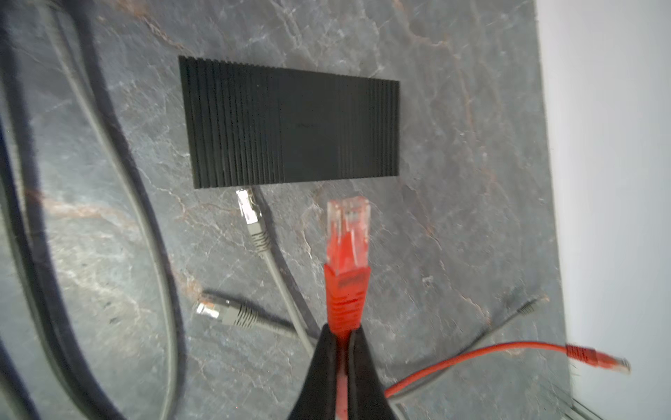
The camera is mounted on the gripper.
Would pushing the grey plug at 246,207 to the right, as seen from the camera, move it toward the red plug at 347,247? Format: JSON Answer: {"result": "yes"}
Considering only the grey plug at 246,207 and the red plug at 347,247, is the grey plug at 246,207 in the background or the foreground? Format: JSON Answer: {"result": "the background"}
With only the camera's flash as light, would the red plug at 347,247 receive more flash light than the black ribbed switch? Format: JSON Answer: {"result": "yes"}
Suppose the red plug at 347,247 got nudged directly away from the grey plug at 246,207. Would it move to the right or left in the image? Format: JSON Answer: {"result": "right"}
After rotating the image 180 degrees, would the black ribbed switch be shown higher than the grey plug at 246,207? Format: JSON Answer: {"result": "no"}
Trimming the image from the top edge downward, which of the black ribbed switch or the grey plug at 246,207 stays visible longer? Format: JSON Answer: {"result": "the grey plug"}
